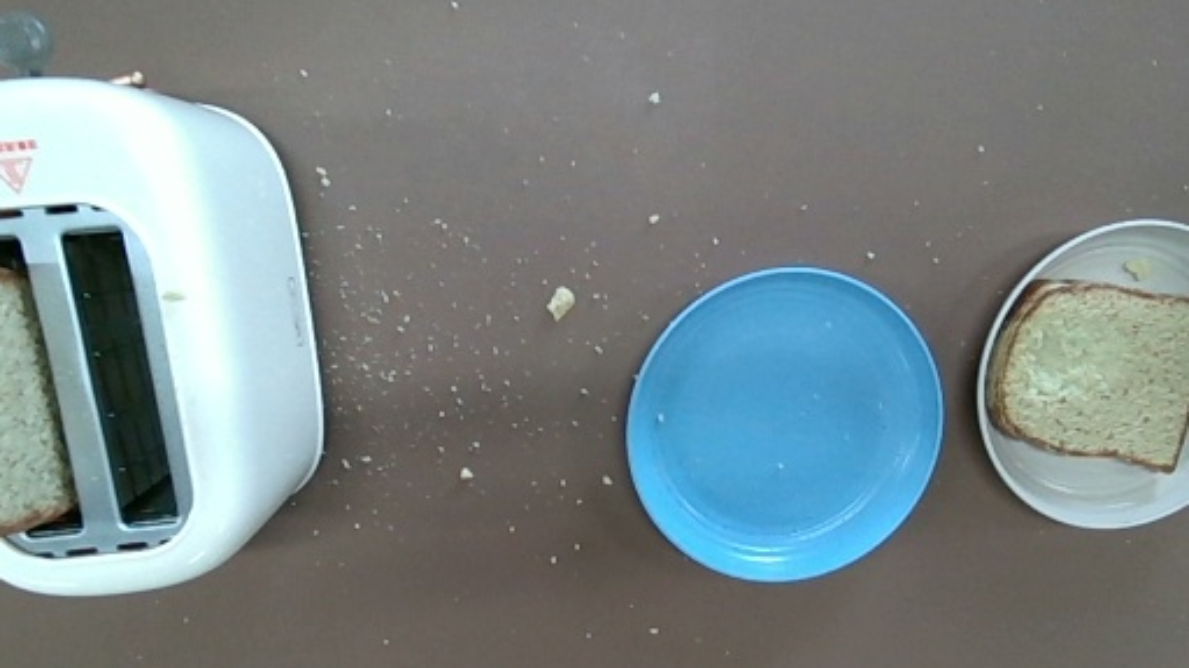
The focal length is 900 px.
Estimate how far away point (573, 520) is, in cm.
57.9
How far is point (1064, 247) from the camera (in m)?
0.545
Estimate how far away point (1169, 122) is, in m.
0.555
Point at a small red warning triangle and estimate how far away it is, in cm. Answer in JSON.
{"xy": [12, 171], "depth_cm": 35.7}
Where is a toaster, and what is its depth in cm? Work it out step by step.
Position in the image: (140, 205)
Endpoints: (50, 76), (176, 580)
Size in pixels = √((176 − 50)² + (580 − 76)²) = 520 px
Physical size ≈ 21.5 cm
Distance = focal length × physical size / size in pixels = 900 × 21.5 / 520 = 37.2 cm
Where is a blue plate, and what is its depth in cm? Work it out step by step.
Position in the image: (787, 408)
Endpoints: (629, 424), (941, 424)
Size in pixels = 941 − 629 = 312 px
Physical size ≈ 19.6 cm
Distance = focal length × physical size / size in pixels = 900 × 19.6 / 312 = 56.5 cm
